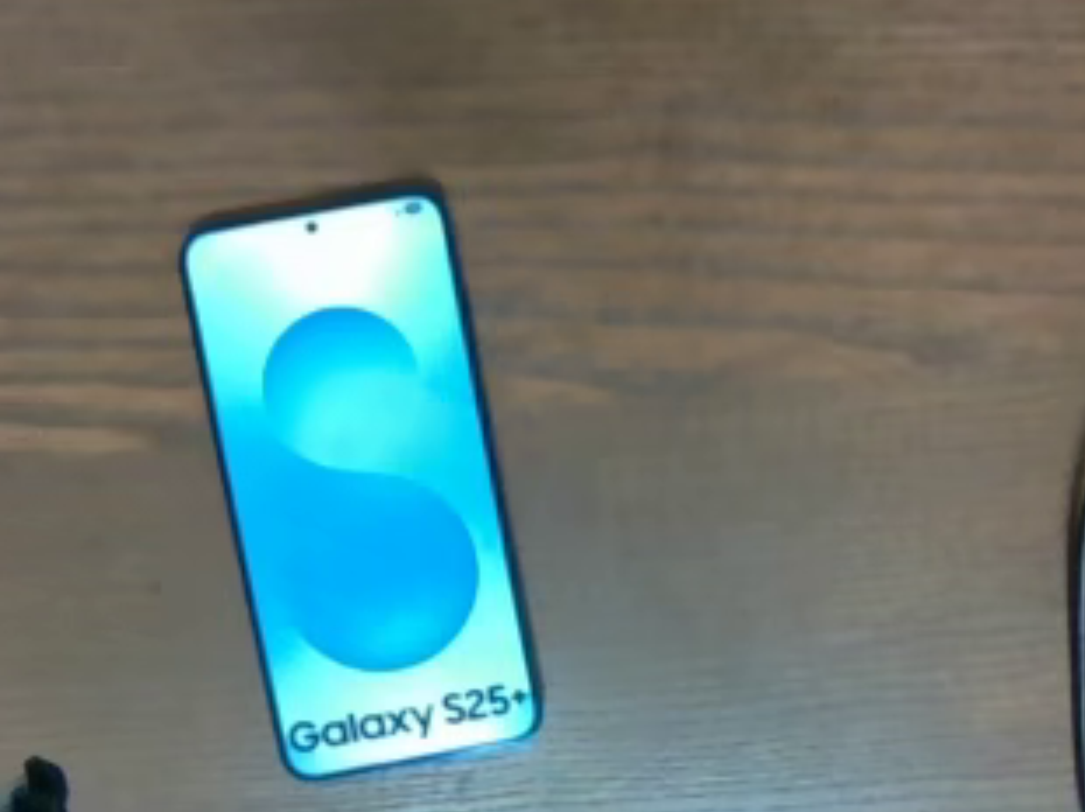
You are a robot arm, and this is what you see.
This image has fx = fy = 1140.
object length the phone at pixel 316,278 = 16 cm
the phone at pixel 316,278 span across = 7 cm
